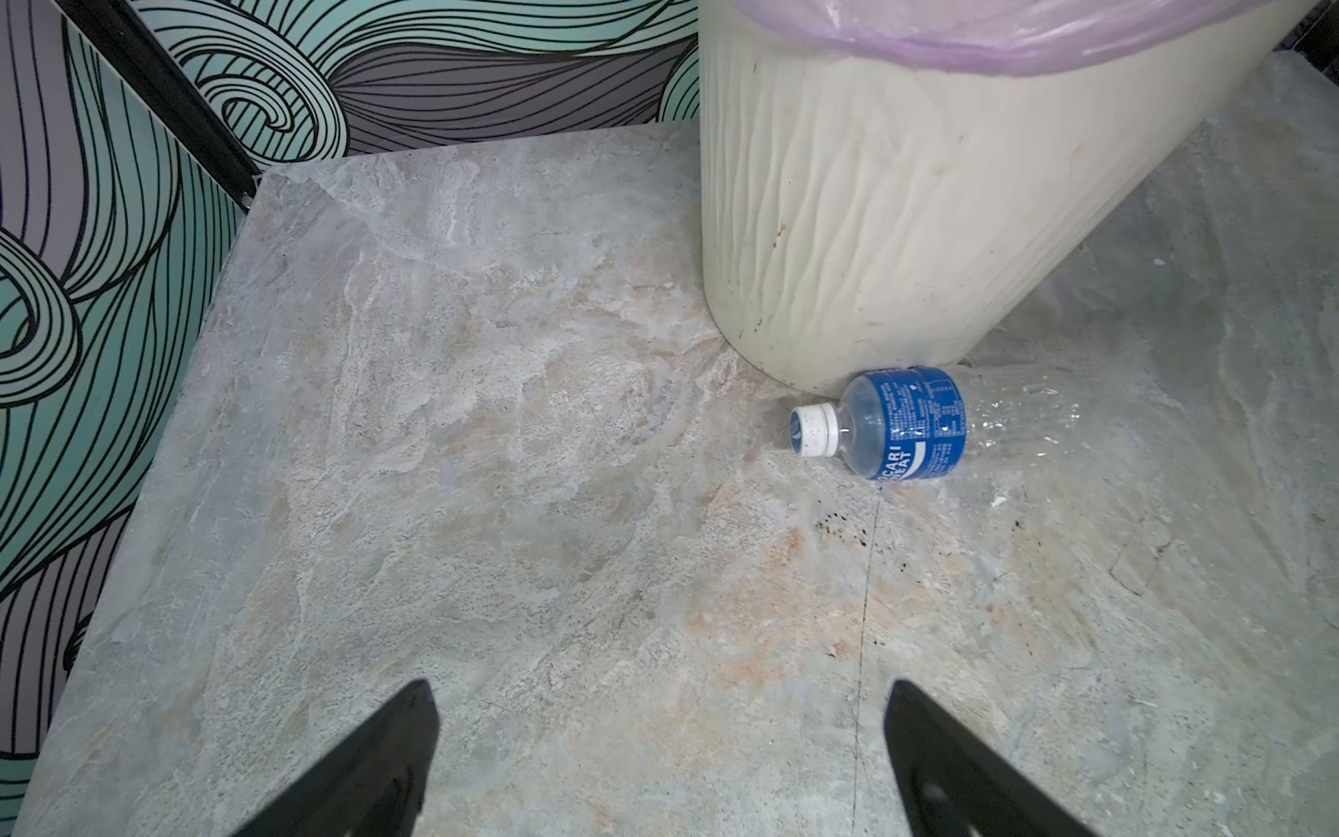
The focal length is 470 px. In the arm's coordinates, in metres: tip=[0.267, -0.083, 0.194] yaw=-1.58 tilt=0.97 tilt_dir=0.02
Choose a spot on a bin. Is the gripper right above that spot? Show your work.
Bin: at (870, 217)
Where the gripper would land: (668, 706)
Gap right in the image ≈ 0.093 m
Gap up in the image ≈ 0.176 m
Image right, in the arm's axes = (cos(yaw), sin(yaw)) = (cos(-1.58), sin(-1.58)) = (-0.009, -1.000)
Image up, in the arm's axes = (-sin(yaw), cos(yaw)) = (1.000, -0.009)
Move = gap right * image right + gap up * image up = 0.093 * (-0.009, -1.000) + 0.176 * (1.000, -0.009) = (0.175, -0.095) m
New position = tip + move = (0.267, -0.083) + (0.175, -0.095) = (0.442, -0.178) m
Distance to move = sqrt(0.175^2 + (-0.095)^2) = 0.199 m
Lined up (within 0.02 m)? 0.199 >= 0.02, so no
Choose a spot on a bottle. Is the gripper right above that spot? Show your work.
Bottle: at (935, 423)
Where the gripper would land: (668, 706)
Gap right in the image ≈ 0.152 m
Gap up in the image ≈ 0.128 m
Image right, in the arm's axes = (cos(yaw), sin(yaw)) = (cos(-1.58), sin(-1.58)) = (-0.009, -1.000)
Image up, in the arm's axes = (-sin(yaw), cos(yaw)) = (1.000, -0.009)
Move = gap right * image right + gap up * image up = 0.152 * (-0.009, -1.000) + 0.128 * (1.000, -0.009) = (0.127, -0.153) m
New position = tip + move = (0.267, -0.083) + (0.127, -0.153) = (0.394, -0.236) m
Distance to move = sqrt(0.127^2 + (-0.153)^2) = 0.199 m
Lined up (within 0.02 m)? 0.199 >= 0.02, so no
